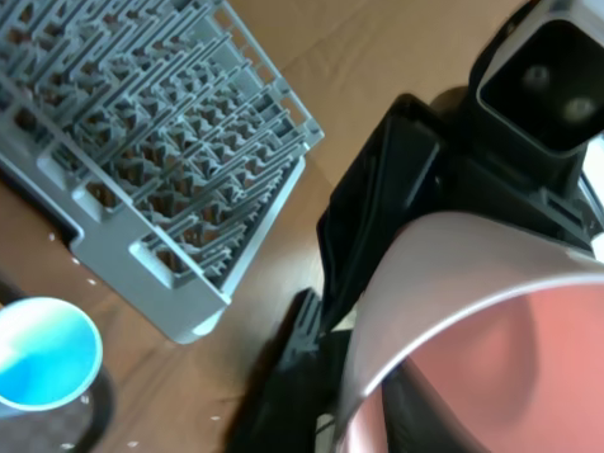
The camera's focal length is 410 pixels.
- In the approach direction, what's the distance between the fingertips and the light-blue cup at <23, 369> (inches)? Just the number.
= 6.7
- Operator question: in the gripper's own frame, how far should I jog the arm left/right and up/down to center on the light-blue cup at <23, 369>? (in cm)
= left: 26.0 / down: 17.5
